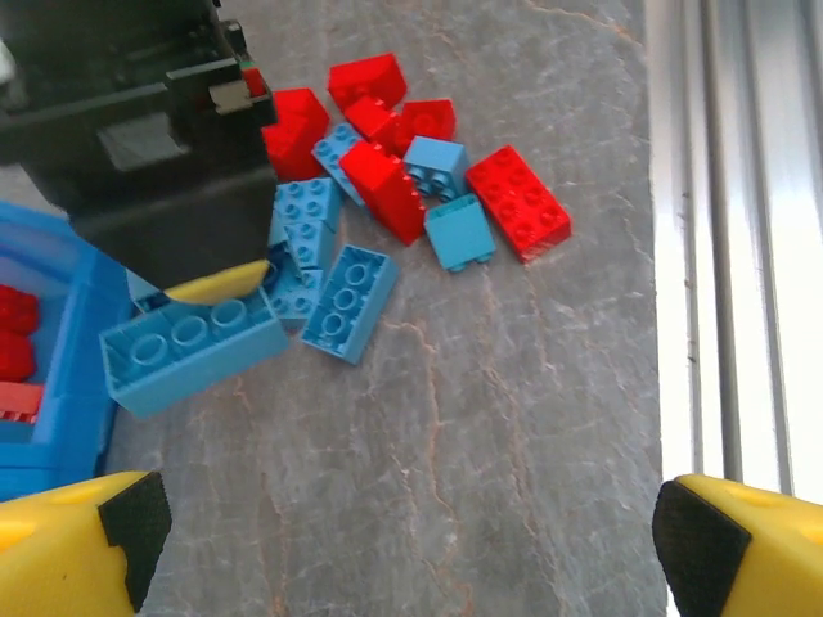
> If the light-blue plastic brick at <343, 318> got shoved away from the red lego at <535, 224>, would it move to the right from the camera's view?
no
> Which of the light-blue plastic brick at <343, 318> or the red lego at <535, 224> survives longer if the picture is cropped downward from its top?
the light-blue plastic brick
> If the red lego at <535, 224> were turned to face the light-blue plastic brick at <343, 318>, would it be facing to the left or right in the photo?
left
